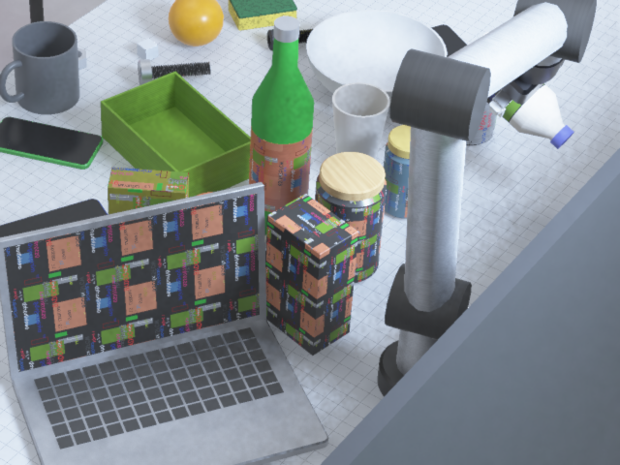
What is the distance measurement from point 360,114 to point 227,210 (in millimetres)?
413

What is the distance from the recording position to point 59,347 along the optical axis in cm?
197.6

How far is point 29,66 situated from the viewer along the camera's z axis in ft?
7.597

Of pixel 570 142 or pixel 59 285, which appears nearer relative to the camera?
pixel 59 285

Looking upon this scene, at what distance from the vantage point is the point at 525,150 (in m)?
2.359

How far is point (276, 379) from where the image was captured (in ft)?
6.547

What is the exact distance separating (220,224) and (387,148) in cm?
31.3

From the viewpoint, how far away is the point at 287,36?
6.642 ft

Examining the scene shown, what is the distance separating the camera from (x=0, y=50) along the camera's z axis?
362.2 centimetres

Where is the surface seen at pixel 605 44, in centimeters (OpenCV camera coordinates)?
(43.7, -27.8, 255.9)

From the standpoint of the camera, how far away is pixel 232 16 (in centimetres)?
255.2

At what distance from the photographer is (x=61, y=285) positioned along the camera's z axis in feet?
6.338

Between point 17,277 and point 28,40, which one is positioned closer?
point 17,277

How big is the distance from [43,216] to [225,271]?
310 millimetres

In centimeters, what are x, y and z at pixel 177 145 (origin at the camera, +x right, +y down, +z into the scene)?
(-17.7, -11.6, 232.4)

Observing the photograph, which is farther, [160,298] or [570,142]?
[570,142]

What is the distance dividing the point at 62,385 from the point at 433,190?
51.8 cm

